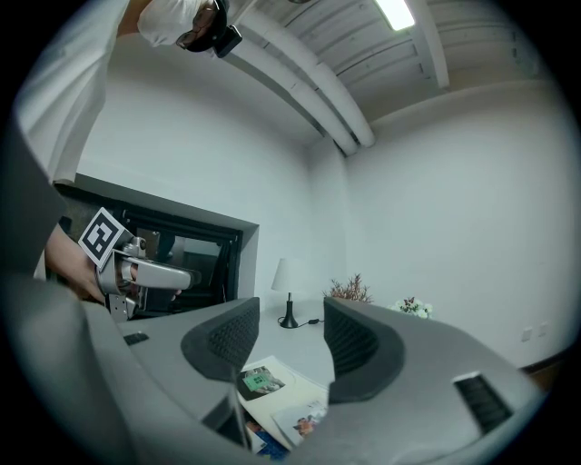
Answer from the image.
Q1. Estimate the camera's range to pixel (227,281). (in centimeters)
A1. Estimated at 106.4 centimeters.

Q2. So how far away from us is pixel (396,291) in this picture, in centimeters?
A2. 89.8 centimeters, roughly.

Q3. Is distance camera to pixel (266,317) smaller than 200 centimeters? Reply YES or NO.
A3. YES.

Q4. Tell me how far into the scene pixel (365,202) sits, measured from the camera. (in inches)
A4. That's 48.4 inches.

